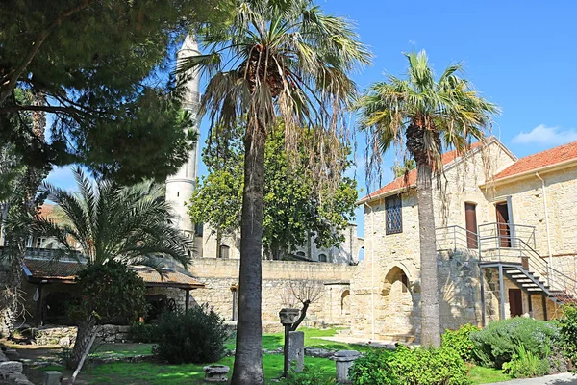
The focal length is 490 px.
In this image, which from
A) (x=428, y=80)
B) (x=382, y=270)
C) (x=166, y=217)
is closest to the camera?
(x=428, y=80)

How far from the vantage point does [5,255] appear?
17828mm

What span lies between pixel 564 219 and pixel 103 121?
54.7 feet

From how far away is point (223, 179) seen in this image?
29.9m

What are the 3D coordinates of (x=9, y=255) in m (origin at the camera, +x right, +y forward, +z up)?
(-10.22, 17.88, -2.30)

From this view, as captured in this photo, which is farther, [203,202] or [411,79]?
[203,202]

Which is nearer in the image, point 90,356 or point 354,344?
point 90,356

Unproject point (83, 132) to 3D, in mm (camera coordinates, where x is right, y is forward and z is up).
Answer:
(-3961, 9430, 1160)

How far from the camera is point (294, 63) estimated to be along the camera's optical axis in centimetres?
926

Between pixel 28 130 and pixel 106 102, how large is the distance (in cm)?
208

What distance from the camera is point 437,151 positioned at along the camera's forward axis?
1289cm

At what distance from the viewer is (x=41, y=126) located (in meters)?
16.8

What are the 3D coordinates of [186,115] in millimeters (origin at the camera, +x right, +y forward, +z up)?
(-1971, 9406, 1471)

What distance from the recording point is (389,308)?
22.0m

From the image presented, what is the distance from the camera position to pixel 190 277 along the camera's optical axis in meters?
26.5

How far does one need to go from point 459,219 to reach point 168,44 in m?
14.9

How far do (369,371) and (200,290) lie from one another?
20096 mm

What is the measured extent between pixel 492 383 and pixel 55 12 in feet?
35.1

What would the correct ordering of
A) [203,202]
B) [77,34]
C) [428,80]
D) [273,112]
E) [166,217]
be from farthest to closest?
[203,202] > [166,217] > [428,80] > [273,112] > [77,34]

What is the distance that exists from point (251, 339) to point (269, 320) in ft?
65.6

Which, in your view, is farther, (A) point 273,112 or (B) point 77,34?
(A) point 273,112

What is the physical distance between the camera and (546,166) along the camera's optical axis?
1853 centimetres

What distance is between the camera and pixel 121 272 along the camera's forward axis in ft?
32.9
